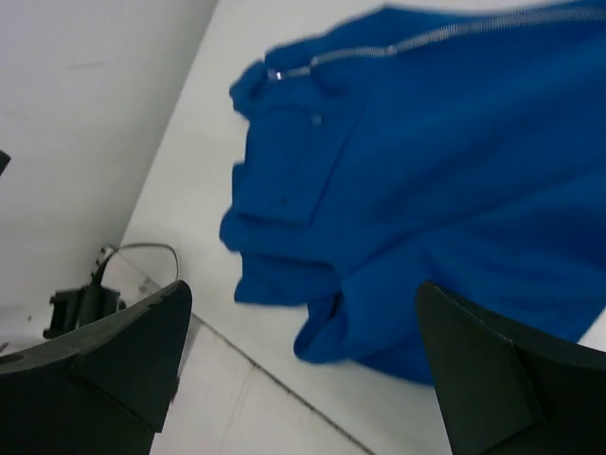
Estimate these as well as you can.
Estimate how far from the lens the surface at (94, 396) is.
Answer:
0.080 m.
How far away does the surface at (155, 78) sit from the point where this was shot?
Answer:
0.846 m.
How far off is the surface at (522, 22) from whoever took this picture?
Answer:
0.346 m.
